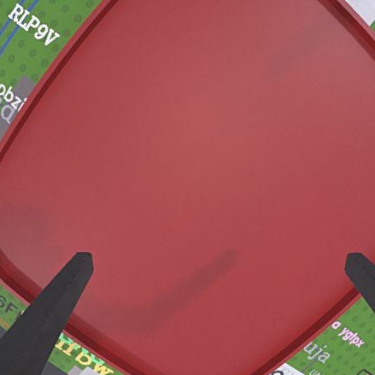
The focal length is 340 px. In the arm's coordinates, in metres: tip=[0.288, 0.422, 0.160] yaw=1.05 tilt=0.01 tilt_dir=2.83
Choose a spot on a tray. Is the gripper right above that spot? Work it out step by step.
Tray: pixel (211, 183)
Spot straight below the gripper: (214, 205)
Gap right in the image ≈ -0.002 m
Gap up in the image ≈ 0.014 m
Image right, in the arm's axes = (cos(yaw), sin(yaw)) = (cos(1.05), sin(1.05)) = (0.498, 0.867)
Image up, in the arm's axes = (-sin(yaw), cos(yaw)) = (-0.867, 0.498)
Move = gap right * image right + gap up * image up = -0.002 * (0.498, 0.867) + 0.014 * (-0.867, 0.498) = (-0.013, 0.005) m
Goal = tip + move = (0.288, 0.422) + (-0.013, 0.005) = (0.275, 0.427) m
Length of the move = sqrt((-0.013)^2 + 0.005^2) = 0.014 m
Lined up (within 0.02 m)? 0.014 < 0.02, so yes
